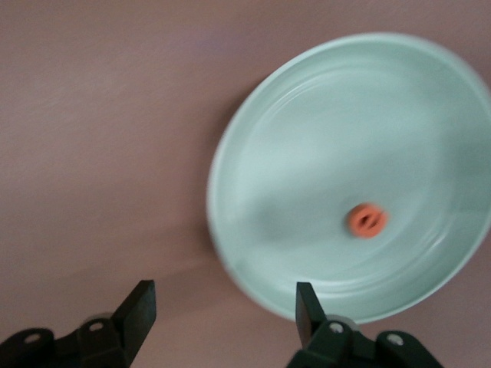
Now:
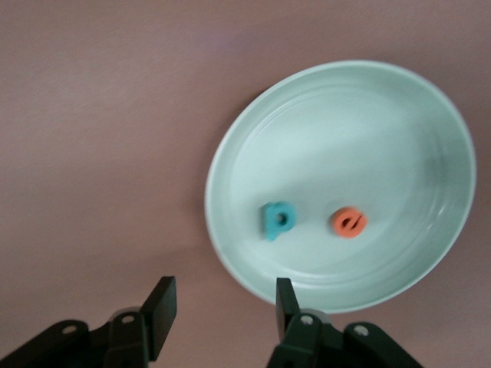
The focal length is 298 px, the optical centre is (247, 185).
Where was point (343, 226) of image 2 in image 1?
[361, 225]
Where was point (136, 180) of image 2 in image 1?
[129, 186]
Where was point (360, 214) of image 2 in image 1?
[380, 210]
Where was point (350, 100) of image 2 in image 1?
[361, 84]
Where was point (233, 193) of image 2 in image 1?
[238, 194]
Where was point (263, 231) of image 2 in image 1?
[274, 235]
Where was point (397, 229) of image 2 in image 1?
[420, 225]
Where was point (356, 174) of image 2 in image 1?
[372, 166]
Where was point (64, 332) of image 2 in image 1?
on the gripper
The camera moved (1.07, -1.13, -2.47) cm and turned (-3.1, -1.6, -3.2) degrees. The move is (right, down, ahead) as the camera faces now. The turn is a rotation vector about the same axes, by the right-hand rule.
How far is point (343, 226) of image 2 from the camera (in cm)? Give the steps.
Same point in image 1: (361, 225)
Lens distortion: small
With the camera's turn undone = (361, 225) rotated by (3.1, 1.6, 3.2) degrees = (368, 216)
Parallax in x = 368 - 343 = 25 px
Pixels from centre = 368 - 247 = 121 px
Depth = (focal length × move right - pixels from centre × move ahead) / parallax = (298 × 1.07 - 121 × (-2.47)) / 25 = (318.86 - (-298.87)) / 25 = 617.73 / 25 = 24.7 cm
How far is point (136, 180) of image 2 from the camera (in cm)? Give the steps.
Same point in image 1: (129, 186)
Lens distortion: small
With the camera's turn undone = (129, 186) rotated by (3.1, 1.6, 3.2) degrees = (139, 164)
Parallax in y = 164 - 180 = -16 px
Pixels from centre = 164 - 185 = -21 px
Depth = (focal length × move down - pixels from centre × move ahead) / parallax = (298 × (-1.13) - (-21) × (-2.47)) / (-16) = (-336.74 - 51.87) / (-16) = -388.61 / (-16) = 24.3 cm
